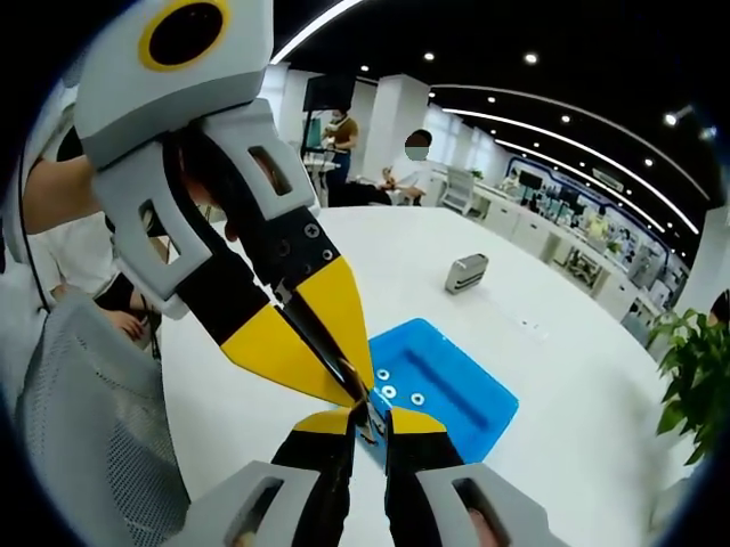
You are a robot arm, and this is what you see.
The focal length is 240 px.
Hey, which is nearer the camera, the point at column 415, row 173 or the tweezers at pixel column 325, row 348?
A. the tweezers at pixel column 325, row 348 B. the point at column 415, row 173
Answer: A
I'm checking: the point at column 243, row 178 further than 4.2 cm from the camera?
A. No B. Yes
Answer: B
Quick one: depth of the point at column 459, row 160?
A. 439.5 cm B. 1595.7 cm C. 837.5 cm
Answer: A
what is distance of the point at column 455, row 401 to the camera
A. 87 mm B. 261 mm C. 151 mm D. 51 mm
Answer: B
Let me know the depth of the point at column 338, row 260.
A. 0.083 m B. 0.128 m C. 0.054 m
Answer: A
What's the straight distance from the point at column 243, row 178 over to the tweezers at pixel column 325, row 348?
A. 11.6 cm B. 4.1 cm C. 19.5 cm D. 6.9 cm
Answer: D
